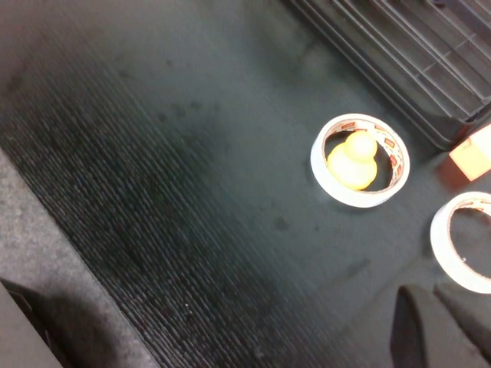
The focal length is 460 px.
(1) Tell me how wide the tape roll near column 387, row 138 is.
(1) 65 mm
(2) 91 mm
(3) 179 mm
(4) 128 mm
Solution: (2)
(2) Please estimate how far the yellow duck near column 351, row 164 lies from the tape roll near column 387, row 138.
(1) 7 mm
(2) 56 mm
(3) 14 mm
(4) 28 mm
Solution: (2)
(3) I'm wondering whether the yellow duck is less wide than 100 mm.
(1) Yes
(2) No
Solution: (1)
